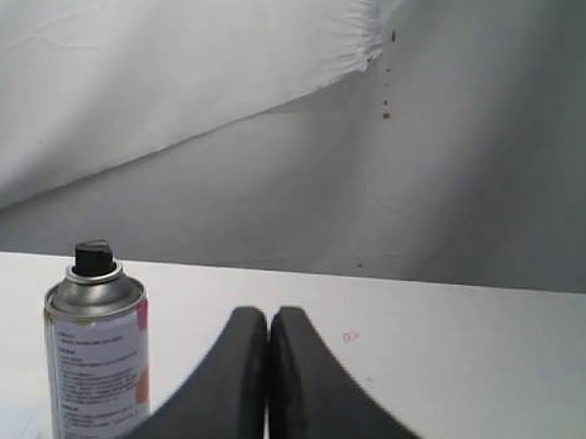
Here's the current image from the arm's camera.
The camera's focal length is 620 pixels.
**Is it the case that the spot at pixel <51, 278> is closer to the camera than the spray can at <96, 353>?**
No.

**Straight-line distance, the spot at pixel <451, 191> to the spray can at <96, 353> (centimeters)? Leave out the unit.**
73.4

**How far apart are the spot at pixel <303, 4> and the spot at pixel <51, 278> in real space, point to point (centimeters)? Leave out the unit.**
50.0

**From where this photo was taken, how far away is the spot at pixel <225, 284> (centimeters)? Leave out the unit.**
68.7

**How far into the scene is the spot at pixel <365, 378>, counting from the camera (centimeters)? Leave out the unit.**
53.3

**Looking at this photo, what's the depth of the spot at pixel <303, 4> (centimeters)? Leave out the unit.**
87.0

